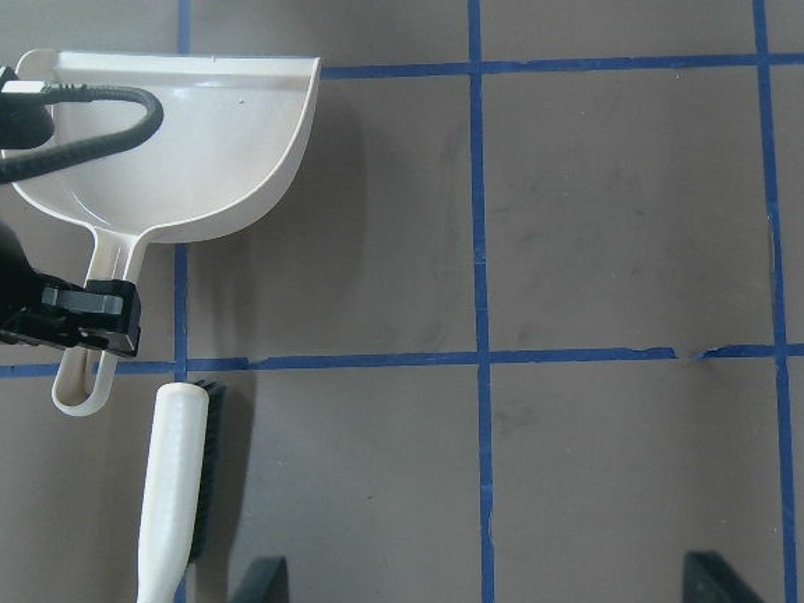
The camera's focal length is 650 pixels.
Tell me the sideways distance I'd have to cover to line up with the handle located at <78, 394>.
left 24.5 cm
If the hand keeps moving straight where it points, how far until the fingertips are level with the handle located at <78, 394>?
26.2 cm
